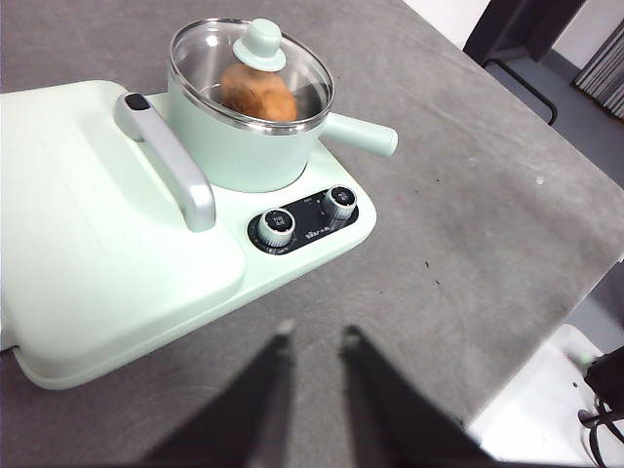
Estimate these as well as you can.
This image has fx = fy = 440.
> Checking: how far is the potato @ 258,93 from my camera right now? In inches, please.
The camera is 16.4 in from the potato @ 258,93.
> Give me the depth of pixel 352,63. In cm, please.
I'd say 77.9 cm.
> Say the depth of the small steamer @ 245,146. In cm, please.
Roughly 39.3 cm from the viewpoint.
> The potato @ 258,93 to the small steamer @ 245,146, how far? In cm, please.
My estimate is 6.1 cm.
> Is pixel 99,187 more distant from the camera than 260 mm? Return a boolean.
true
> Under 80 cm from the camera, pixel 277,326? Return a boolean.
true
